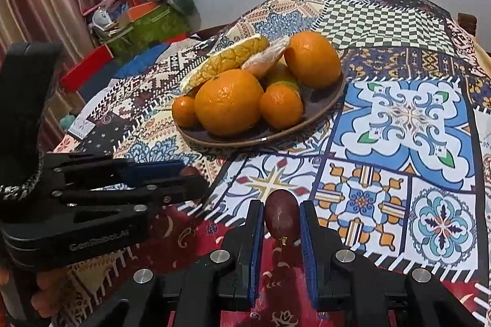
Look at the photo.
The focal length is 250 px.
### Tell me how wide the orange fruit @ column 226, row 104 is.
~0.062 m

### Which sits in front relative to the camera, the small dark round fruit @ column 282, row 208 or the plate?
the small dark round fruit

